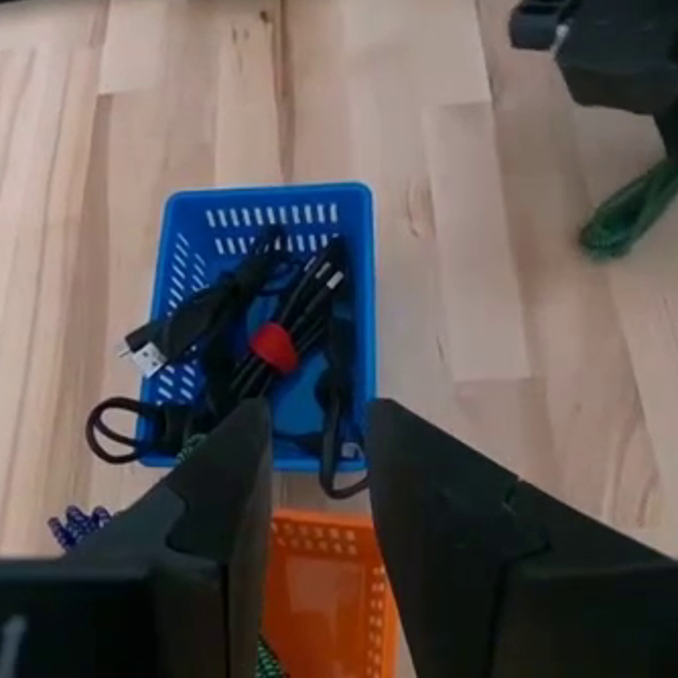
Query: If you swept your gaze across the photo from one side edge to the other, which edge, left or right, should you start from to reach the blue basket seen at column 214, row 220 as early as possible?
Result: left
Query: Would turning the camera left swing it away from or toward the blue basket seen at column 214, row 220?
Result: toward
